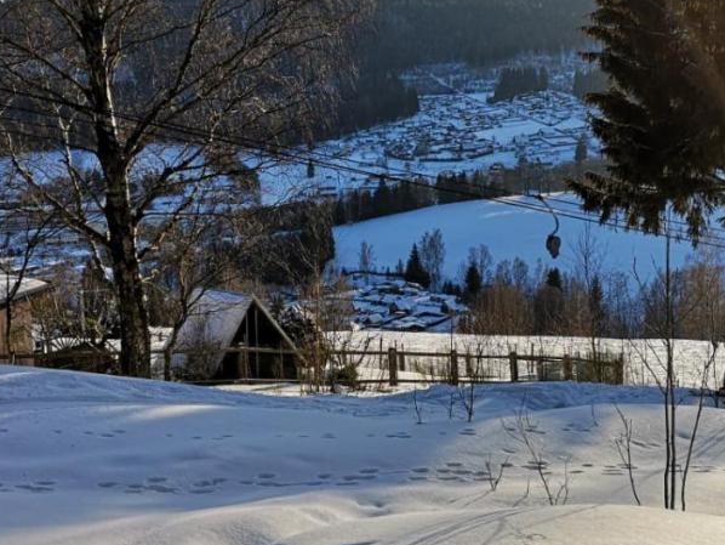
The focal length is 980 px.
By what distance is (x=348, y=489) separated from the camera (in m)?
5.84

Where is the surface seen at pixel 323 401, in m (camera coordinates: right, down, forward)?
(-0.43, 1.37, 10.53)

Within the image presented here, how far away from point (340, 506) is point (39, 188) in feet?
30.2

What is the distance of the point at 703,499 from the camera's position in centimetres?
539

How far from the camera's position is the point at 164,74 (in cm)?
1322

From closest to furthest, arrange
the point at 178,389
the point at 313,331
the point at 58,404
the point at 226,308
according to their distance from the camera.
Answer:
the point at 58,404
the point at 178,389
the point at 313,331
the point at 226,308

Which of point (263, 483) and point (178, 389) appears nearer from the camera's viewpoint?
point (263, 483)

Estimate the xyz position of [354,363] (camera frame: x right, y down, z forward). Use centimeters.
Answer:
(-18, 191, 2073)

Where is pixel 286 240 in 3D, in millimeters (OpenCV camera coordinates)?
(-1270, -529, 16262)

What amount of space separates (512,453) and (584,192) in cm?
1056

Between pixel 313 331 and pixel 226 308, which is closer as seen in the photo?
pixel 313 331

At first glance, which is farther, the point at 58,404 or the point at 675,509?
the point at 58,404

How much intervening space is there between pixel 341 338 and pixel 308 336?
228 inches

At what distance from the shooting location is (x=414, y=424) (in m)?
8.36

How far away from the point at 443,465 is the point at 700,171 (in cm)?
1078

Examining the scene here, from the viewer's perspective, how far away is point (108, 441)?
687cm

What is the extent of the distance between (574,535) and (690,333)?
36382 millimetres

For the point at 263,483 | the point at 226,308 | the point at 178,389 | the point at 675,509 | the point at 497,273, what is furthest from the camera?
the point at 497,273

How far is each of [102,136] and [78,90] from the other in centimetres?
69

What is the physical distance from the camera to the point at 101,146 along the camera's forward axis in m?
12.7

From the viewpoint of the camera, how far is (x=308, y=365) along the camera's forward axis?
1771 centimetres

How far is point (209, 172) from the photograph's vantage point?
13138mm

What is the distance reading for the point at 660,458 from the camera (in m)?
7.20
